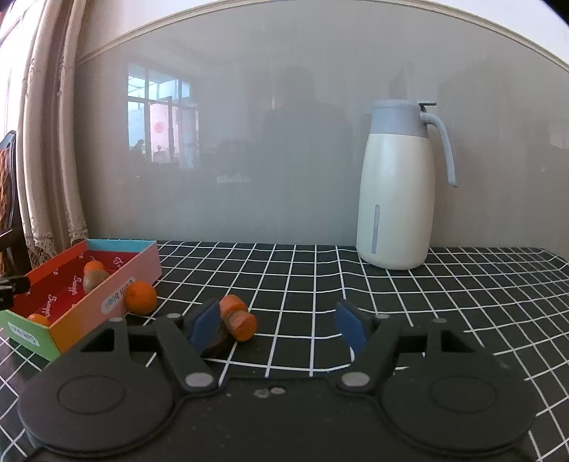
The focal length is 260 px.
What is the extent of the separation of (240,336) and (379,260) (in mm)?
258

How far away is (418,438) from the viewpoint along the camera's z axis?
0.035 metres

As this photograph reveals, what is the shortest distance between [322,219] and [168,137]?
38.3 cm

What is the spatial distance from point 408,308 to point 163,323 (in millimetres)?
302

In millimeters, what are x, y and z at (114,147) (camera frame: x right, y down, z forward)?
(-421, -240, 553)

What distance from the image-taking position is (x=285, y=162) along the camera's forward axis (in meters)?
0.503

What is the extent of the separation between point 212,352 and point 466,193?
0.548 meters

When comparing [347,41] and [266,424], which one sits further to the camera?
[347,41]

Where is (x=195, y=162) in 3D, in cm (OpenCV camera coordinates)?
(-18.1, -16.9, 53.2)

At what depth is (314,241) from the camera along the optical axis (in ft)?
1.763

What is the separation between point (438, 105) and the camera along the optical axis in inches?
16.16

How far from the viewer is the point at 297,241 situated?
54.4cm

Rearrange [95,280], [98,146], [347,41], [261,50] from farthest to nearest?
[98,146] → [261,50] → [347,41] → [95,280]

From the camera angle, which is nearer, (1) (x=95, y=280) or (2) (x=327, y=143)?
(1) (x=95, y=280)

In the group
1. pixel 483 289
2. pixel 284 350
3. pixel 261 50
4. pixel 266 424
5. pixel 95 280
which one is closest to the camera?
pixel 266 424

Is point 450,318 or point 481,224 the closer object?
point 450,318

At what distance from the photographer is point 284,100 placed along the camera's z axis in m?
0.465

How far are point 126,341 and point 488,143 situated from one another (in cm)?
64.8

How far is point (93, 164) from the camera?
57.7 centimetres

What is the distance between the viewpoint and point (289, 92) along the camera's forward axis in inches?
18.06

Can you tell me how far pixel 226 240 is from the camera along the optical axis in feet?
1.875

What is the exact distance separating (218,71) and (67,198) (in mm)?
512

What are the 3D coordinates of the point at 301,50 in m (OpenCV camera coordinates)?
(0.045, -0.379, 0.425)
